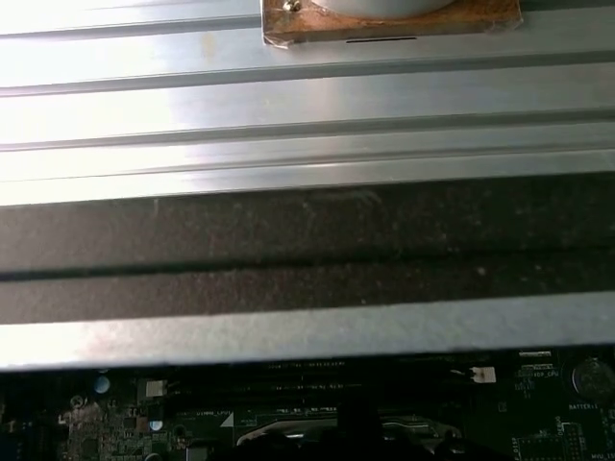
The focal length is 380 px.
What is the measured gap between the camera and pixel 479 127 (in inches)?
9.08

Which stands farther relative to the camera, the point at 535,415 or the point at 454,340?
the point at 535,415

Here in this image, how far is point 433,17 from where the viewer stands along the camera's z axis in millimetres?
233

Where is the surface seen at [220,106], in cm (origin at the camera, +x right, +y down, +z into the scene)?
(-5.4, -7.9, 23.6)

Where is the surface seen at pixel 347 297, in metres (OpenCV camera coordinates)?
(0.004, 0.007, 0.041)

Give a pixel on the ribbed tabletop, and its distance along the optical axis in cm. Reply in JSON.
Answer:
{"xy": [307, 96], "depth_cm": 23.5}

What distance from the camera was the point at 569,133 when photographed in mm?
229

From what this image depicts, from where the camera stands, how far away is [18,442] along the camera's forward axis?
17.7 cm

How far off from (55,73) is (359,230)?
0.925 ft

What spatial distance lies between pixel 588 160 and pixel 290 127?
0.589ft

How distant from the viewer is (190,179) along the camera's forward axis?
230 millimetres

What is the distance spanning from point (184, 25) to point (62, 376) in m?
0.218

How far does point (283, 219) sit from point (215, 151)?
20.4cm

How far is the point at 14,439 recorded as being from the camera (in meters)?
0.176

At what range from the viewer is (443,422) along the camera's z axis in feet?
0.572

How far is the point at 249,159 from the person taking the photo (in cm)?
23.1

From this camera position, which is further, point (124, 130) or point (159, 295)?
point (124, 130)

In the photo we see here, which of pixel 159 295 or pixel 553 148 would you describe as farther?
pixel 553 148
